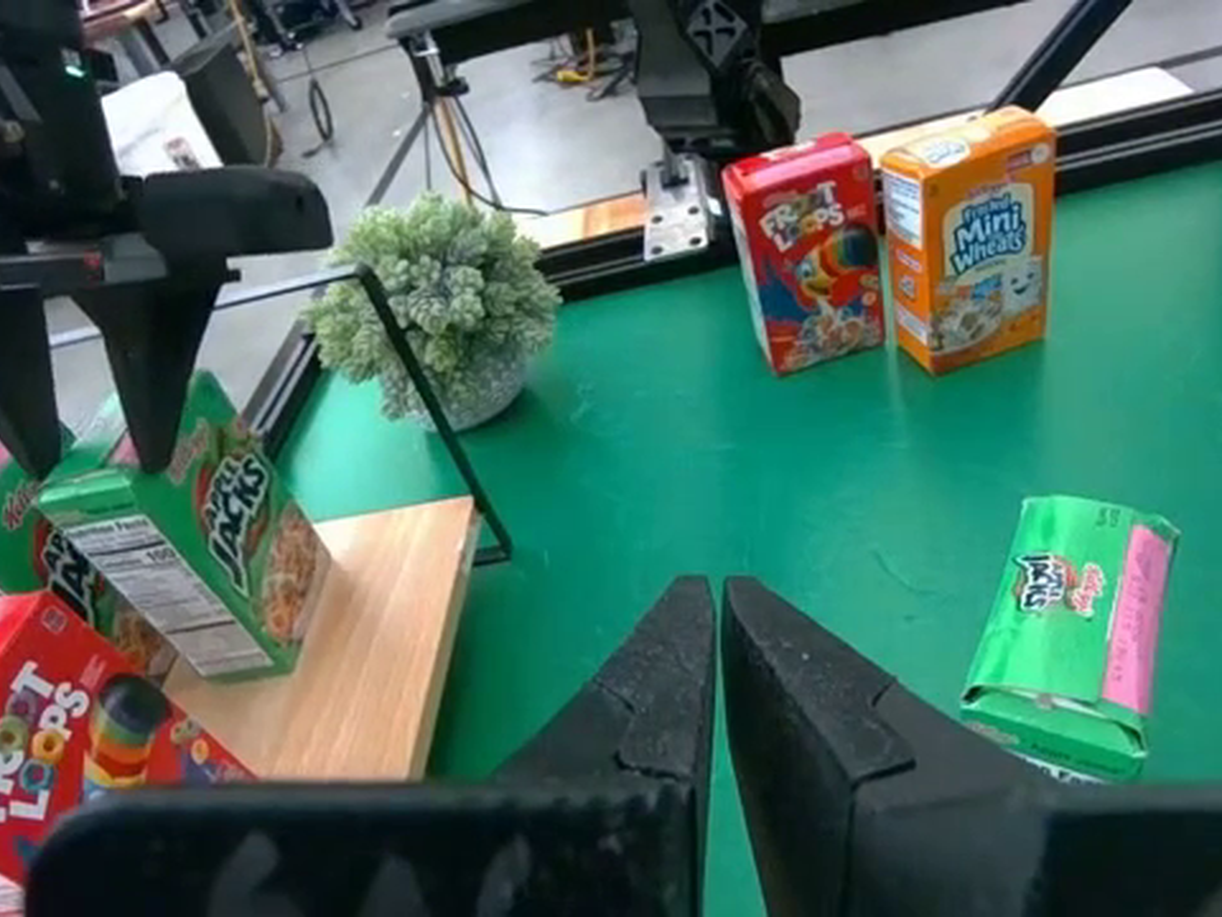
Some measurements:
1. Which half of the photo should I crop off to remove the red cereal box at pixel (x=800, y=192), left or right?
right
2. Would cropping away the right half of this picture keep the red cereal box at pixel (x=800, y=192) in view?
no
